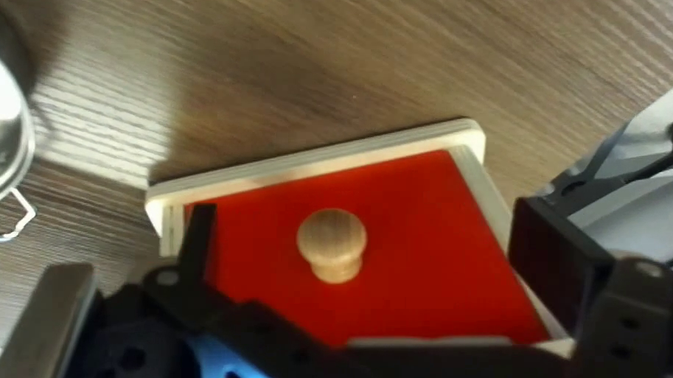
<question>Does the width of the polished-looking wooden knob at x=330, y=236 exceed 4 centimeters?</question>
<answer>No.</answer>
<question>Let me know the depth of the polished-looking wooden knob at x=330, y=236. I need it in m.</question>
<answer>0.180 meters.</answer>
